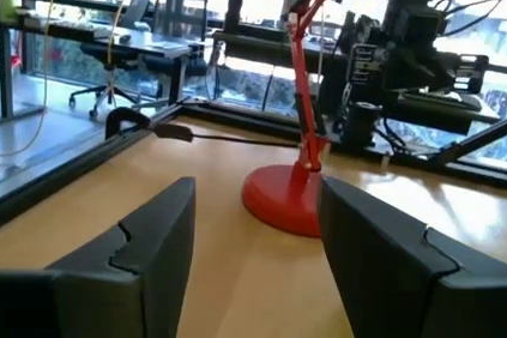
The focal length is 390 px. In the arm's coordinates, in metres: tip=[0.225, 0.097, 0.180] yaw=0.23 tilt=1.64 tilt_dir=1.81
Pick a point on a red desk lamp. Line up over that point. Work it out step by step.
Red desk lamp: pixel (284, 200)
Where the gripper would land: below the image
Gap right in the image ≈ 0.105 m
Gap up in the image ≈ 0.334 m
Image right, in the arm's axes = (cos(yaw), sin(yaw)) = (cos(0.23), sin(0.23)) = (0.974, 0.228)
Image up, in the arm's axes = (-sin(yaw), cos(yaw)) = (-0.228, 0.974)
Move = gap right × image right + gap up × image up = 0.105 × (0.974, 0.228) + 0.334 × (-0.228, 0.974) = (0.026, 0.349) m
Target = tip + move = (0.225, 0.097) + (0.026, 0.349) = (0.251, 0.446) m
Distance to move = √(0.026² + 0.349²) = 0.350 m
Lined up to begin with (within 0.02 m)? 0.350 ≥ 0.02, so no
